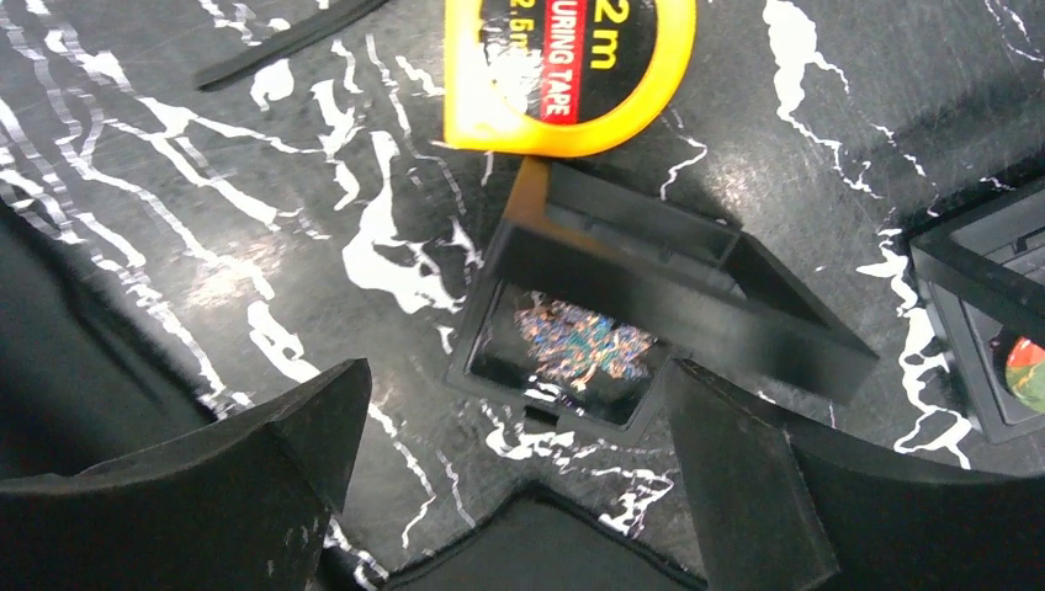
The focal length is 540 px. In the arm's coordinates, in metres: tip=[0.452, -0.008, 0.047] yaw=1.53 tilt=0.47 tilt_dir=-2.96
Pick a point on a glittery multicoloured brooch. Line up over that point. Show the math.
Glittery multicoloured brooch: pixel (578, 341)
Where the gripper would land: (522, 341)
Error right in the image ≈ 0.017 m
Error up in the image ≈ 0.002 m
Image right, in the arm's axes = (cos(yaw), sin(yaw)) = (cos(1.53), sin(1.53)) = (0.041, 0.999)
Image up, in the arm's axes = (-sin(yaw), cos(yaw)) = (-0.999, 0.041)
Move = error right * image right + error up * image up = 0.017 * (0.041, 0.999) + 0.002 * (-0.999, 0.041) = (-0.001, 0.017) m
Goal = tip + move = (0.452, -0.008) + (-0.001, 0.017) = (0.451, 0.009) m
Distance to move = sqrt((-0.001)^2 + 0.017^2) = 0.017 m
Already lined up (within 0.02 m)? 0.017 < 0.02, so yes
